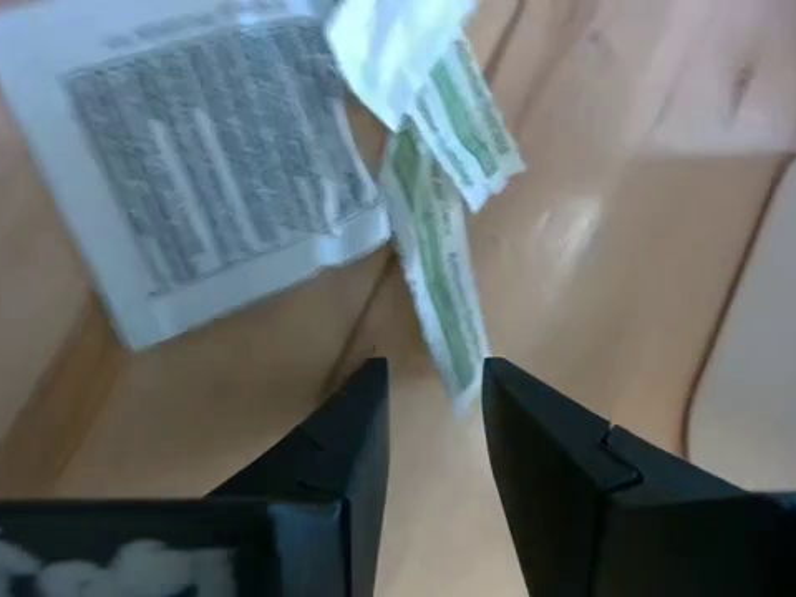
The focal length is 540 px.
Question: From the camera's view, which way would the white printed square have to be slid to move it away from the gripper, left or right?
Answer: left

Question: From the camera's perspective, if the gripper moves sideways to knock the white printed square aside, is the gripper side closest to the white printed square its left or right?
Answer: left

